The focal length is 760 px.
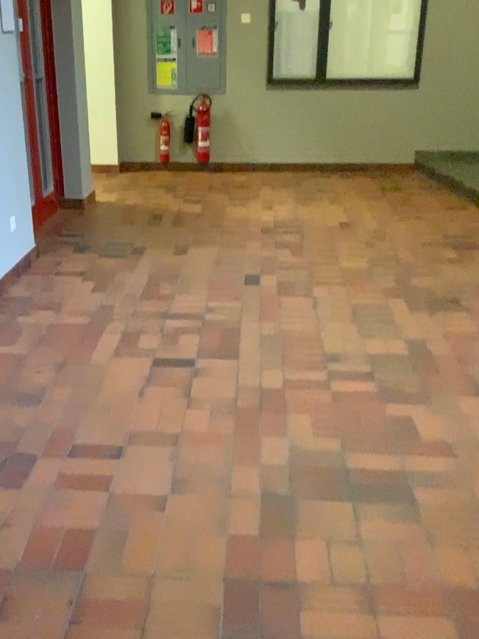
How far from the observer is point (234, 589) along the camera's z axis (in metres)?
2.10

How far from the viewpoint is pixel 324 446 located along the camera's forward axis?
2860 millimetres

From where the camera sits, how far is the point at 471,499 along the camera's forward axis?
8.40ft

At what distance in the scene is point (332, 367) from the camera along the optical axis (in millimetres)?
3531

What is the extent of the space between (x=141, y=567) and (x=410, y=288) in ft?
9.56

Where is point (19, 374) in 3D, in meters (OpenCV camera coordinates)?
(-0.99, 0.25, 3.38)

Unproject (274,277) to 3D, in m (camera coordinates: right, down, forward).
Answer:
(0.22, -0.26, 4.77)

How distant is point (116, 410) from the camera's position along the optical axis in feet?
10.1

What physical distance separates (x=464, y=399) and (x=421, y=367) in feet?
1.12

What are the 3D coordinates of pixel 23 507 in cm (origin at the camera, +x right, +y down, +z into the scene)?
(-71, 61, 244)

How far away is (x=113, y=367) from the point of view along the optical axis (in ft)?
11.4

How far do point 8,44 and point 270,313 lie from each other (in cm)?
219

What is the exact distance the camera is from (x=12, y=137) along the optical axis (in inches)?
179

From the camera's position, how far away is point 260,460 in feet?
9.04

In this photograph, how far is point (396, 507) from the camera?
250cm

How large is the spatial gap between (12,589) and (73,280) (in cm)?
278
